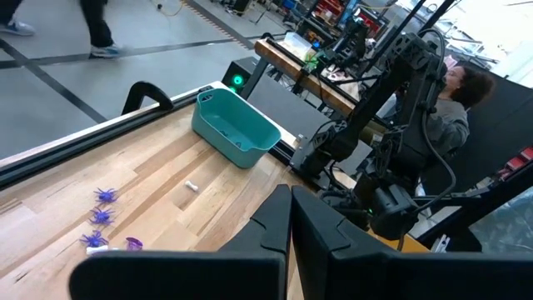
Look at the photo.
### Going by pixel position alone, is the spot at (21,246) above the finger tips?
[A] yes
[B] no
[B]

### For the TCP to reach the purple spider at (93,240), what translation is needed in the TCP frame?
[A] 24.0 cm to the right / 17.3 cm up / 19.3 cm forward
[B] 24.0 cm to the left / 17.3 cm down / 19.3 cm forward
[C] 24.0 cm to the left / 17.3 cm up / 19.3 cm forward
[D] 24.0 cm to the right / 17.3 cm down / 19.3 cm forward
[B]

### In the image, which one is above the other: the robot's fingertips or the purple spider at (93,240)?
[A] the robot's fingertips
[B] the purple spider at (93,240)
[A]

